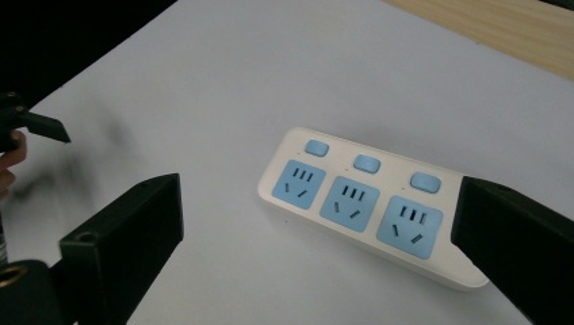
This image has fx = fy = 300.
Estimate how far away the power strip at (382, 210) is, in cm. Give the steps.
Real size: about 7.0 cm
Edge pixels: (366, 247), (406, 159)
Size in pixels = sqrt((406 - 366)^2 + (247 - 159)^2) = 97 px
Distance from the camera = focal length * real size / size in pixels = 300 * 7.0 / 97 = 21.6 cm
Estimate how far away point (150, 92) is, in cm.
37.9
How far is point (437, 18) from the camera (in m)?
0.317
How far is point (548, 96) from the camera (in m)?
0.231
